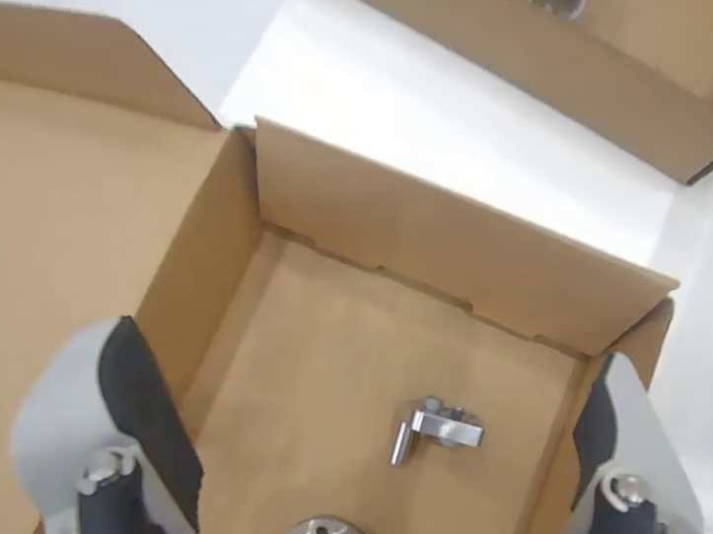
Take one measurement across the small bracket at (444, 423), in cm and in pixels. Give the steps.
Actual size: about 4.2 cm
Edge pixels: (396, 435), (474, 417)
Size in pixels = sqrt((474 - 396)^2 + (435 - 417)^2) = 80 px
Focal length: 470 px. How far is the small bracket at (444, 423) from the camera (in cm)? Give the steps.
Distance = focal length * actual size / size in pixels = 470 * 4.2 / 80 = 24.7 cm
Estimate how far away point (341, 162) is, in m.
0.220
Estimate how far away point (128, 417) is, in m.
0.094
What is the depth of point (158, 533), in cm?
8.0
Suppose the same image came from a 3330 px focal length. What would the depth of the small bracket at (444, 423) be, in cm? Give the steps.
Distance = focal length * actual size / size in pixels = 3330 * 4.2 / 80 = 174.8 cm
